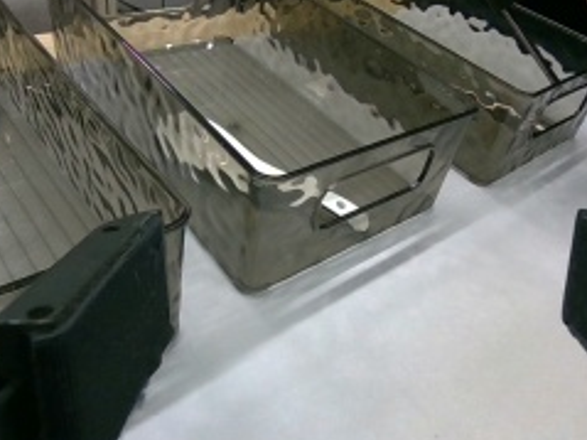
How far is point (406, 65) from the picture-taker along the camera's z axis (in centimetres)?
32.6

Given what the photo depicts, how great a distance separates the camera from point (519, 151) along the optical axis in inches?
14.51

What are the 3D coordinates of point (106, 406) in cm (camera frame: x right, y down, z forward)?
(-2.6, 2.6, 7.6)

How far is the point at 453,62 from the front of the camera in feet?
1.146

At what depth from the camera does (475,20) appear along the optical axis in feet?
1.596

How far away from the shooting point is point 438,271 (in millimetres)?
303

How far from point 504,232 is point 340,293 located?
129 millimetres

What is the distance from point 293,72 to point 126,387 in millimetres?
370

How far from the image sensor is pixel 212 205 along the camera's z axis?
26.4 centimetres

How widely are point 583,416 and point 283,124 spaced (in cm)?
26.0

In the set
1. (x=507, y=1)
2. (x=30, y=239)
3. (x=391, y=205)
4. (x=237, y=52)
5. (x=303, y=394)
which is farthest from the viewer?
(x=237, y=52)

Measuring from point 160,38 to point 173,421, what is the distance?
1.064 ft

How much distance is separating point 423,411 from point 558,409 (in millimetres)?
68

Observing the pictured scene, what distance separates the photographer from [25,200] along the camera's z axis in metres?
0.293

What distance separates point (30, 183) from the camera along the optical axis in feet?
0.996

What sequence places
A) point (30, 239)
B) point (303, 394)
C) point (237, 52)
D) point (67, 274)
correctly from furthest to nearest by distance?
point (237, 52)
point (30, 239)
point (303, 394)
point (67, 274)

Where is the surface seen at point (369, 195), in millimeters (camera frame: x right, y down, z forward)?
(50, -16, 341)

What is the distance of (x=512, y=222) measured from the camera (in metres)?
0.348

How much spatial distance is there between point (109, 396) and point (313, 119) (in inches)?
13.42

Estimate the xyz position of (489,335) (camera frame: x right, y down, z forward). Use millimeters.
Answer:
(103, 60, 274)

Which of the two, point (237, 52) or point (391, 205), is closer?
point (391, 205)

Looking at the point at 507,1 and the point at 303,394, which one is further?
the point at 507,1

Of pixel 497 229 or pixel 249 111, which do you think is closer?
pixel 497 229
